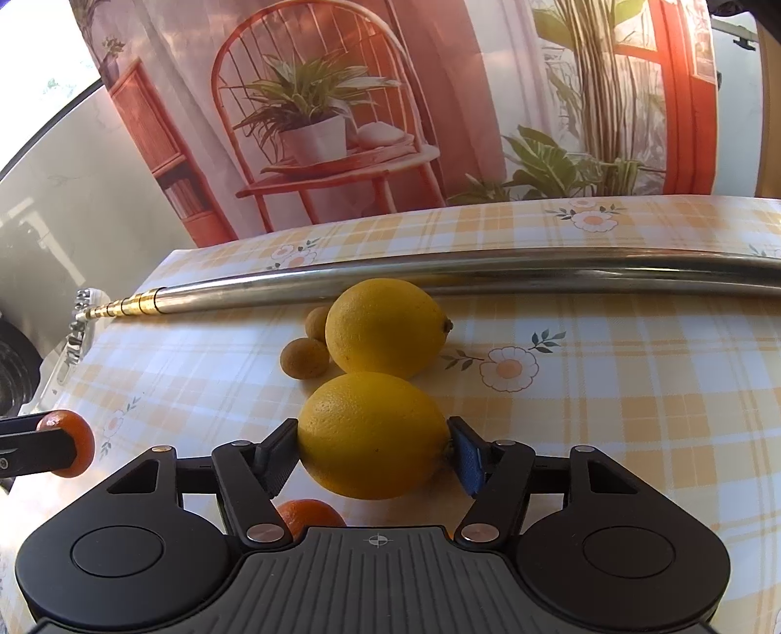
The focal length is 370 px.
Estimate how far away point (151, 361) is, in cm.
31.0
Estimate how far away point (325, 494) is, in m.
0.169
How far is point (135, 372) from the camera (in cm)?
30.8
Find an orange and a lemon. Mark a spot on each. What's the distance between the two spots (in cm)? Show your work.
Orange: at (299, 513), depth: about 12.5 cm
Lemon: at (372, 437), depth: about 11.6 cm
Difference across the image: about 4.4 cm
Depth difference = 12.5 - 11.6 = 0.9 cm
Distance = sqrt(difference across the image^2 + depth difference^2) = sqrt(4.4^2 + 0.9^2) = 4.5 cm
